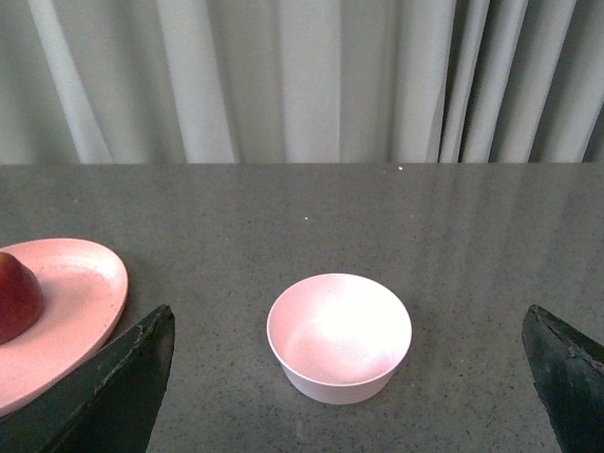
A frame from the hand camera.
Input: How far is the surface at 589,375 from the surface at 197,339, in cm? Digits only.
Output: 36.9
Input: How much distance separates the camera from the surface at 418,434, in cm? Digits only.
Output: 32.2
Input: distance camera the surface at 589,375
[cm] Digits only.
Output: 7.7
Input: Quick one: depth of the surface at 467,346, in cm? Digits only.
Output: 39.1
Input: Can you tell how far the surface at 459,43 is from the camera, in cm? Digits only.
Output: 59.9
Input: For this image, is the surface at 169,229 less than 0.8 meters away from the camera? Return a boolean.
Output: True
